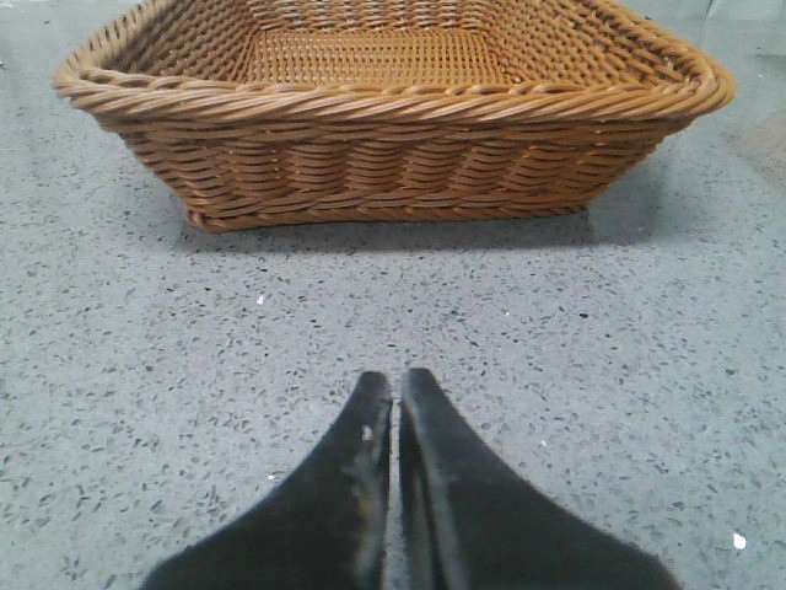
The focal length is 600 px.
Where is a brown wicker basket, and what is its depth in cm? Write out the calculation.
Position in the image: (279, 111)
Edges: (95, 115), (698, 115)
Span in the image = 698 - 95 = 603 px
True span ≈ 20.1 cm
Depth = focal length · true span / span in the image = 600 · 20.1 / 603 = 20.0 cm
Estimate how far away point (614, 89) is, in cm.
20.5
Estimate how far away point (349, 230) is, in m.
0.257
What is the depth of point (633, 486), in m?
0.157
